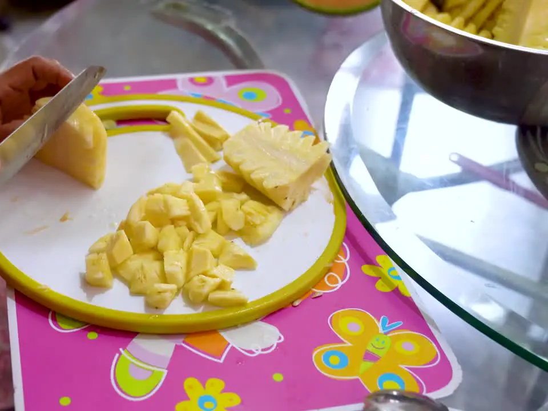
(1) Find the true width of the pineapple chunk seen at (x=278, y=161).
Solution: 5.7 cm
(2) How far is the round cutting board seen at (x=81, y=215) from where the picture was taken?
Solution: 79.0 cm
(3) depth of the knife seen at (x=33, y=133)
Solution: 76.1 cm
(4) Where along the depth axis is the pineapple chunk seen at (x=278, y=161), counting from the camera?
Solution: 79.8 cm
